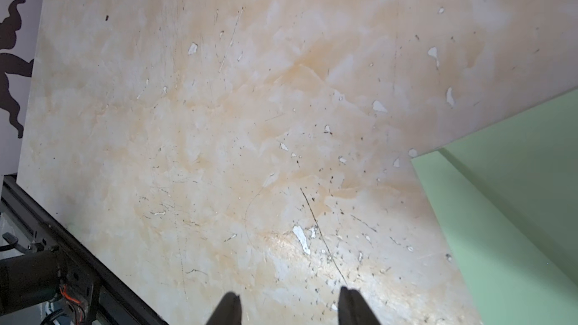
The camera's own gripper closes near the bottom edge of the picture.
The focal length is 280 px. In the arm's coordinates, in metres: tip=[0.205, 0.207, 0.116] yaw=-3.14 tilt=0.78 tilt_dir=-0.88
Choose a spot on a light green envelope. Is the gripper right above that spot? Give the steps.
Light green envelope: at (571, 230)
Going straight down, the gripper lands at: (377, 246)
Gap right in the image ≈ 0.094 m
Gap up in the image ≈ 0.018 m
Image right, in the arm's axes = (cos(yaw), sin(yaw)) = (cos(-3.14), sin(-3.14)) = (-1.000, -0.002)
Image up, in the arm's axes = (-sin(yaw), cos(yaw)) = (0.002, -1.000)
Move = gap right × image right + gap up × image up = 0.094 × (-1.000, -0.002) + 0.018 × (0.002, -1.000) = (-0.094, -0.018) m
Goal = tip + move = (0.205, 0.207) + (-0.094, -0.018) = (0.111, 0.189) m
Length of the move = √((-0.094)² + (-0.018)²) = 0.096 m
Lined up (within 0.02 m)? 0.096 ≥ 0.02, so no
